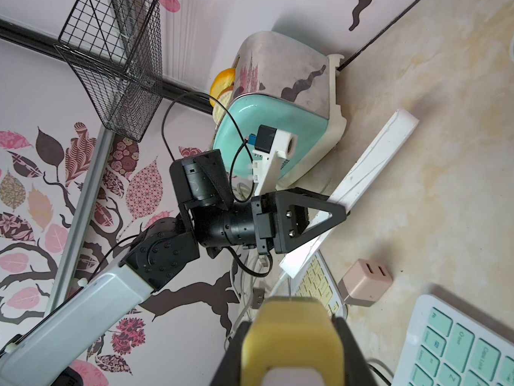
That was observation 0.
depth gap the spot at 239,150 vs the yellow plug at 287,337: 40.4cm
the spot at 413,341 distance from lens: 22.3cm
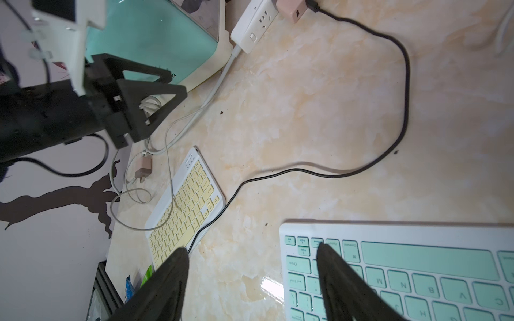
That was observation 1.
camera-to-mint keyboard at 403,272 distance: 16.0cm
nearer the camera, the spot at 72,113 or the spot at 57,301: The spot at 72,113
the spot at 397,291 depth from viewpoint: 16.0cm
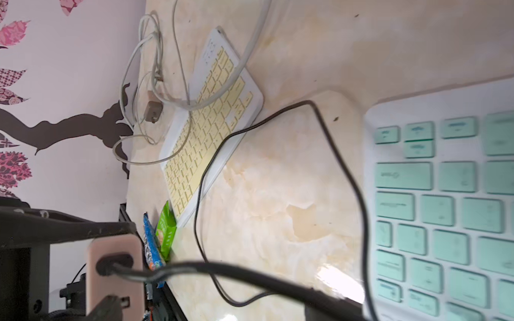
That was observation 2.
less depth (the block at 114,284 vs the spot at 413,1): The block at 114,284
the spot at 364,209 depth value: 18.9cm
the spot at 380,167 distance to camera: 18.2cm
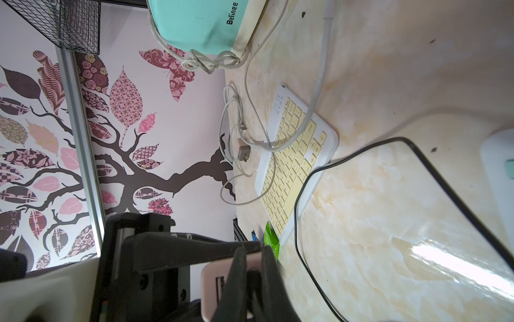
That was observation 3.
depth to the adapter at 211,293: 9.4cm
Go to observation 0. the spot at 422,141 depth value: 27.0cm
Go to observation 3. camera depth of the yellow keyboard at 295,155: 28.2cm
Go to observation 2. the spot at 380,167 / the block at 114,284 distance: 16.9cm
